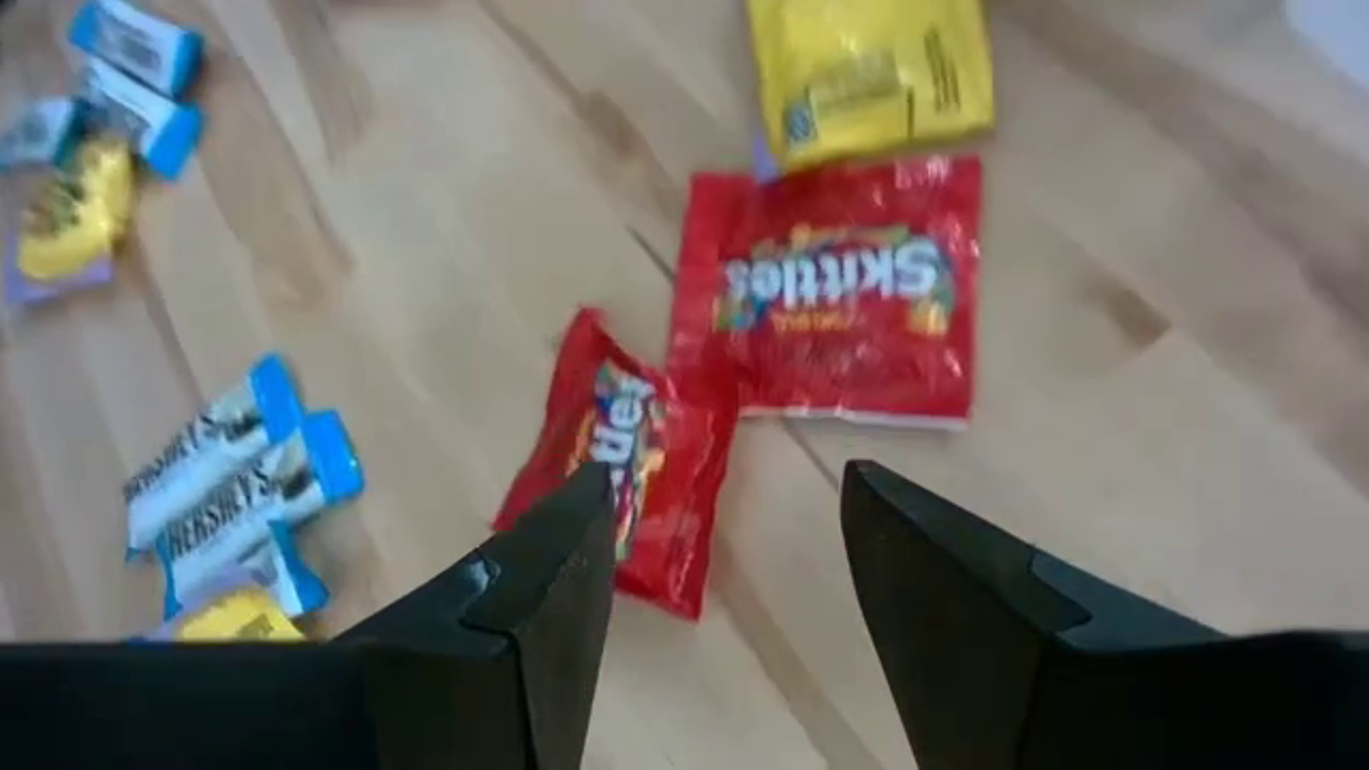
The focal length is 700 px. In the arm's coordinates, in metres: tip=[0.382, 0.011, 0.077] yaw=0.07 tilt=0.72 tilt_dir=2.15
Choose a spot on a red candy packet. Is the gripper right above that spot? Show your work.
Red candy packet: at (638, 426)
Where the gripper would land: (844, 524)
Offset right in the image ~ -0.050 m
Offset up in the image ~ 0.027 m
Image right, in the arm's axes = (cos(yaw), sin(yaw)) = (cos(0.07), sin(0.07)) = (0.998, 0.070)
Image up, in the arm's axes = (-sin(yaw), cos(yaw)) = (-0.070, 0.998)
Move = offset right * image right + offset up * image up = -0.050 * (0.998, 0.070) + 0.027 * (-0.070, 0.998) = (-0.052, 0.023) m
Goal = tip + move = (0.382, 0.011) + (-0.052, 0.023) = (0.330, 0.034) m
Length of the move = sqrt((-0.052)**2 + 0.023**2) = 0.057 m
Lined up (within 0.02 m)? 0.057 >= 0.02, so no
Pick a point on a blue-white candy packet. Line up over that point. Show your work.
Blue-white candy packet: at (302, 478)
Where the gripper would land: (844, 524)
Offset right in the image ~ -0.176 m
Offset up in the image ~ 0.017 m
Image right, in the arm's axes = (cos(yaw), sin(yaw)) = (cos(0.07), sin(0.07)) = (0.998, 0.070)
Image up, in the arm's axes = (-sin(yaw), cos(yaw)) = (-0.070, 0.998)
Move = offset right * image right + offset up * image up = -0.176 * (0.998, 0.070) + 0.017 * (-0.070, 0.998) = (-0.177, 0.005) m
Goal = tip + move = (0.382, 0.011) + (-0.177, 0.005) = (0.205, 0.016) m
Length of the move = sqrt((-0.177)**2 + 0.005**2) = 0.177 m
Lined up to begin with (within 0.02 m)? 0.177 >= 0.02, so no
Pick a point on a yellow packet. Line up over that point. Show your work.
Yellow packet: at (878, 67)
Where the gripper would land: (844, 524)
Offset right in the image ~ 0.020 m
Offset up in the image ~ 0.118 m
Image right, in the arm's axes = (cos(yaw), sin(yaw)) = (cos(0.07), sin(0.07)) = (0.998, 0.070)
Image up, in the arm's axes = (-sin(yaw), cos(yaw)) = (-0.070, 0.998)
Move = offset right * image right + offset up * image up = 0.020 * (0.998, 0.070) + 0.118 * (-0.070, 0.998) = (0.012, 0.119) m
Goal = tip + move = (0.382, 0.011) + (0.012, 0.119) = (0.394, 0.130) m
Length of the move = sqrt(0.012**2 + 0.119**2) = 0.120 m
Lined up to begin with (within 0.02 m)? 0.120 >= 0.02, so no
